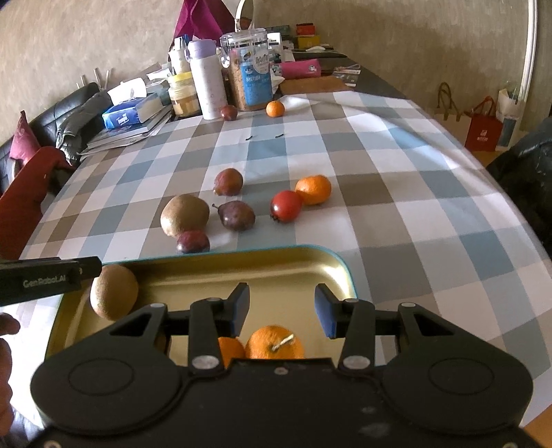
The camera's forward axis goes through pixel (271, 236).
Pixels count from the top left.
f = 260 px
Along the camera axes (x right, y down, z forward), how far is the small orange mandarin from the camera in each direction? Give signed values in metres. [0.034, -0.040, 0.283]
